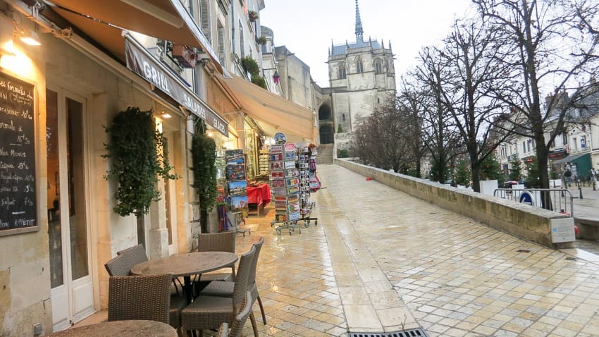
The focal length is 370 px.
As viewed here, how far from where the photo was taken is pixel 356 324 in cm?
341

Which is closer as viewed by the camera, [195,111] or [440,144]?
[195,111]

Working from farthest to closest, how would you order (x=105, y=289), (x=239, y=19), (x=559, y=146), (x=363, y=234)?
(x=559, y=146) > (x=239, y=19) > (x=363, y=234) > (x=105, y=289)

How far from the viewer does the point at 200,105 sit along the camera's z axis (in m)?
4.93

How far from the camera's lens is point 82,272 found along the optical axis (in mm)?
3949

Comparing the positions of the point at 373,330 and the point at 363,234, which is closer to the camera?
the point at 373,330

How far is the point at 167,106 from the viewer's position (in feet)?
19.2

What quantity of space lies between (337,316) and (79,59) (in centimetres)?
352

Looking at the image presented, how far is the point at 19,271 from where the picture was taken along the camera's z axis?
2641 mm

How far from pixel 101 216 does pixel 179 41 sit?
2.11 metres

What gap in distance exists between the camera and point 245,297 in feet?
6.79

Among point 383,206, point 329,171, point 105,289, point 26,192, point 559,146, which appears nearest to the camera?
point 26,192

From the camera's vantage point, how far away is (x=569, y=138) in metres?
39.9

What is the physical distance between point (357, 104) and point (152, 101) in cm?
6620

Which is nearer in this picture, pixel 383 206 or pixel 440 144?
pixel 383 206

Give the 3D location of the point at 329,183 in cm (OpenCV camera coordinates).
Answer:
(182, 92, 2270)

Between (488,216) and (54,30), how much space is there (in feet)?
25.9

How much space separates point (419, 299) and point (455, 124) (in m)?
11.7

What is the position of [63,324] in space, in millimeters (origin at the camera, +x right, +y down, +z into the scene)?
(-2205, 1460, 3502)

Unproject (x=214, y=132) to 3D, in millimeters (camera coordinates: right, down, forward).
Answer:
(-2022, -847, 8914)

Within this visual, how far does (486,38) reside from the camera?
1180 centimetres

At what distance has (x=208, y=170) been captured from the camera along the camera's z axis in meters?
7.24

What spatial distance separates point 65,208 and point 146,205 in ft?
2.62
